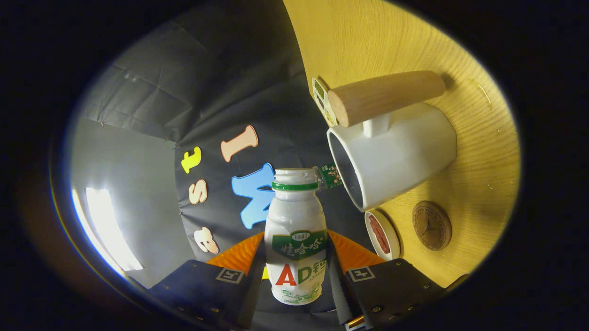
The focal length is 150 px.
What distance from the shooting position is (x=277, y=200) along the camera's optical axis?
11.3 cm

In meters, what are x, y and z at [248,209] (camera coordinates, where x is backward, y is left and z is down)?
(-0.865, 0.278, 0.302)

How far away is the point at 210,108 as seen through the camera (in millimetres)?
1000

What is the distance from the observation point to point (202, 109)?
3.232 feet

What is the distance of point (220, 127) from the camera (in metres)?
1.06

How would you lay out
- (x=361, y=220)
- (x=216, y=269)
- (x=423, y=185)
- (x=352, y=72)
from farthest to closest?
(x=361, y=220), (x=352, y=72), (x=423, y=185), (x=216, y=269)

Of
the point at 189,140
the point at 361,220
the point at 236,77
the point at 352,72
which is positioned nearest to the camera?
the point at 352,72

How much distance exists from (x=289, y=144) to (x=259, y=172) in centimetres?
25.8

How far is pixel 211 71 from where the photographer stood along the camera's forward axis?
707 millimetres

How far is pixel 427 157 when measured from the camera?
74mm

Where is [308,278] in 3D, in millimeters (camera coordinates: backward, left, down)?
(-97, -11, 110)

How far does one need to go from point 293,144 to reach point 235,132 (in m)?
0.46

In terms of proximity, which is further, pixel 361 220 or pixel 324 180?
pixel 361 220

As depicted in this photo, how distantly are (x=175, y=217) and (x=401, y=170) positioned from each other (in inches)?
65.96

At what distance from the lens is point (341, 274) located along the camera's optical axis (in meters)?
0.07

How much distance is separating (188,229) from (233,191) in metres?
0.69

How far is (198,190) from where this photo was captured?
40.45 inches

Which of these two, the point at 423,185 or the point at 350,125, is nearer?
the point at 350,125

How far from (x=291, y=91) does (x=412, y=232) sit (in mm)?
1095

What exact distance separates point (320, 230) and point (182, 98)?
126.3cm

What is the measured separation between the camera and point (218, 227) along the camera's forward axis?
0.89 m

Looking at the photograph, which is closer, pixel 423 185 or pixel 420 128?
pixel 420 128

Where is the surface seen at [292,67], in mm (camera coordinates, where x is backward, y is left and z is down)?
(-850, 21, -773)
